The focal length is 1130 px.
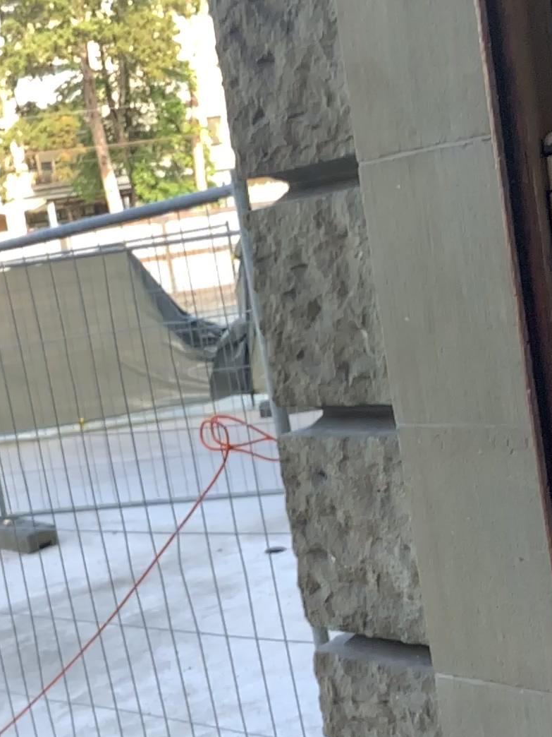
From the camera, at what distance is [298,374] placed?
247 centimetres

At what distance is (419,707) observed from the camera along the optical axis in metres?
2.43

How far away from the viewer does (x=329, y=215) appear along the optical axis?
93.0 inches

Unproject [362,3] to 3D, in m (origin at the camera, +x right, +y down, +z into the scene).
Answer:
(0.16, -0.68, 2.13)

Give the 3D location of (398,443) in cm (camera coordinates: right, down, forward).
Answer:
(25, 15, 231)

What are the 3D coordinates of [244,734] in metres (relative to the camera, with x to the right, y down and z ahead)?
(-0.12, 1.39, 4.28)

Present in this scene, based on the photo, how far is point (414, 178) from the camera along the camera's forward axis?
211 centimetres

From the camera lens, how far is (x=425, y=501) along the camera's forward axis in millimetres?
2262

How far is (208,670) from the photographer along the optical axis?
497cm

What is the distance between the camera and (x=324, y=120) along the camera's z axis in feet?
7.58

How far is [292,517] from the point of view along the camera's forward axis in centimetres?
256

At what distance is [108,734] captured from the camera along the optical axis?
14.8ft

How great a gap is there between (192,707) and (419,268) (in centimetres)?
300
